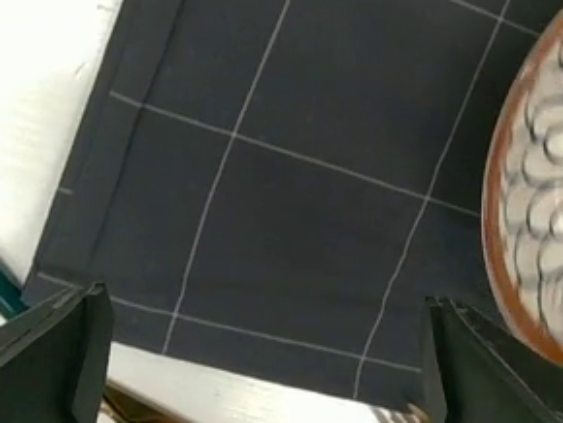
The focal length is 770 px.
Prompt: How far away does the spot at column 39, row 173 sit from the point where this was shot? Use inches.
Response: It's about 13.0 in away.

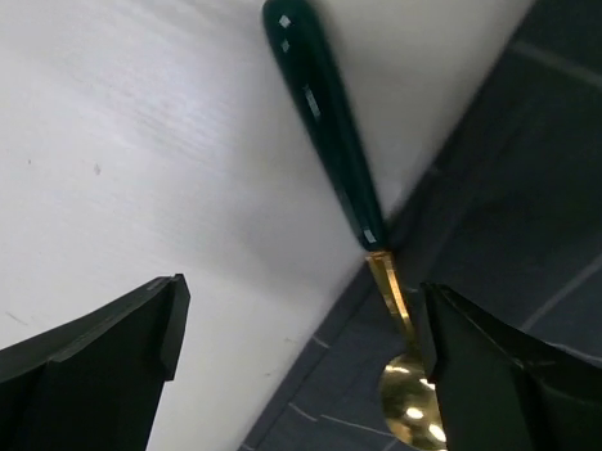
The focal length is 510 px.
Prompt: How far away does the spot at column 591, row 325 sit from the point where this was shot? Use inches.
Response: It's about 6.9 in away.

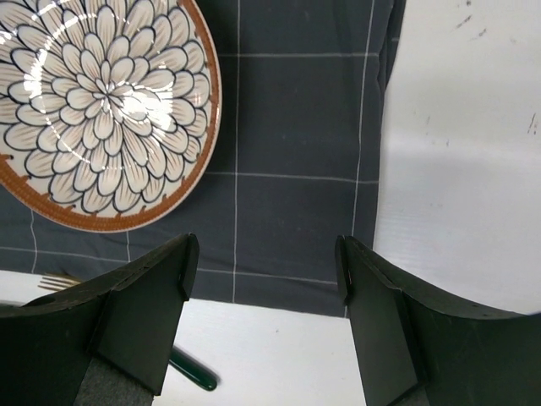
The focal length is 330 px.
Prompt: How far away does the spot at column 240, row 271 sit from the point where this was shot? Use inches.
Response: It's about 11.3 in away.

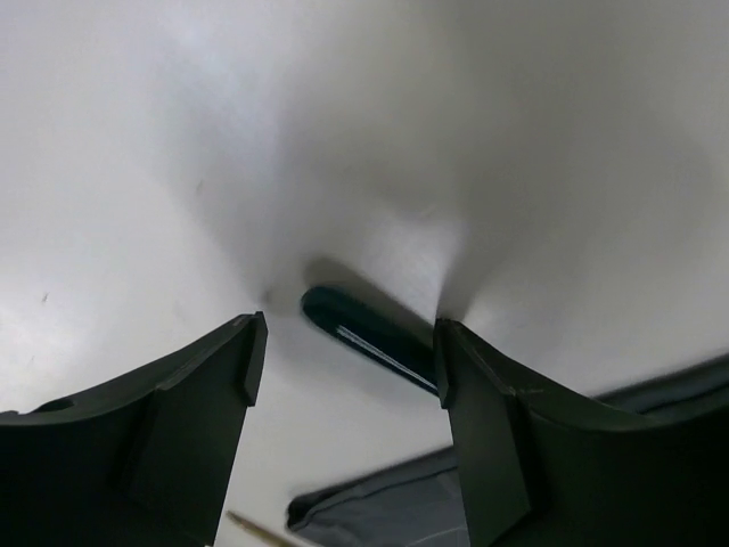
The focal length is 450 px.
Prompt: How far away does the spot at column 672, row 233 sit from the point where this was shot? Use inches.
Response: It's about 4.6 in away.

